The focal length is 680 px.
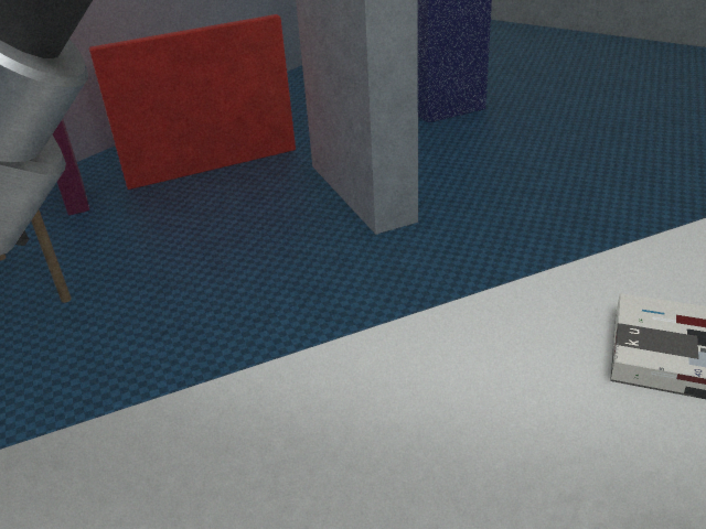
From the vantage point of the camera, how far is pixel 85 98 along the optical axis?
2.65 meters

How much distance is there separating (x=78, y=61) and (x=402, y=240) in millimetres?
1802

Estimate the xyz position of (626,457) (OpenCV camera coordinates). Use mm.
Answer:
(194, 138, 489)

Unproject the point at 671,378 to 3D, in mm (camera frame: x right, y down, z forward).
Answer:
(244, 88, 530)

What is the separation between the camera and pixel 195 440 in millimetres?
524

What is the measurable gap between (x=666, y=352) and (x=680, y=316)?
0.05 m

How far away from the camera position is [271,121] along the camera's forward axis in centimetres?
257.4

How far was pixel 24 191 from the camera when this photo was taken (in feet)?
1.04

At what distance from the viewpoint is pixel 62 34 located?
282mm

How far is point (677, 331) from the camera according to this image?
0.56 meters

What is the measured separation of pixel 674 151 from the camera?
8.115 feet

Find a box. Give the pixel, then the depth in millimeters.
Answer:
(672, 347), 548 millimeters

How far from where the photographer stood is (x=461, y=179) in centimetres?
239.6
